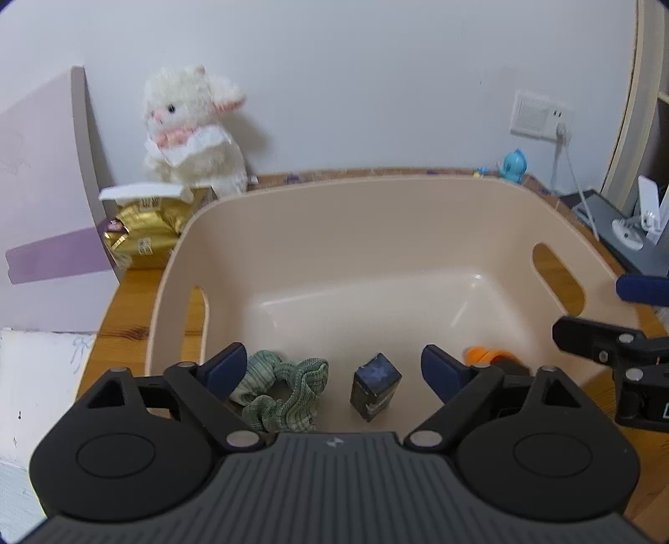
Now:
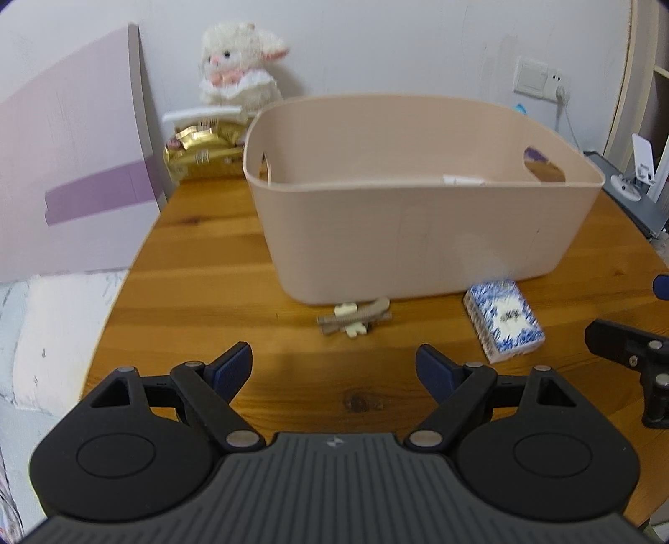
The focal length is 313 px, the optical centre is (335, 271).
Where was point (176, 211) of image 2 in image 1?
[119, 317]
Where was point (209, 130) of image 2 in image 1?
[152, 210]
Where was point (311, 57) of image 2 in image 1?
[275, 102]
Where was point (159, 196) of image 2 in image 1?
[116, 263]
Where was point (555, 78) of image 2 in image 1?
[556, 114]
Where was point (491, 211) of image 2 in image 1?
hidden
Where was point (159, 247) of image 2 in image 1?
[103, 369]
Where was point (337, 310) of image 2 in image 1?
hidden
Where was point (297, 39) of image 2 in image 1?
[258, 81]
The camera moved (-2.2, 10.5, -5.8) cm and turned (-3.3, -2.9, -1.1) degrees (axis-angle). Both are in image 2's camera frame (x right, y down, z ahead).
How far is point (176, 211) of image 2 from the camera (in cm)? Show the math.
In image 1: (119, 317)
Lens distortion: too large to triangulate
Depth ~ 36.0 cm
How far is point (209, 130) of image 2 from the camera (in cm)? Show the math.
In image 1: (152, 210)
Lens distortion: too large to triangulate
Depth ~ 38.4 cm
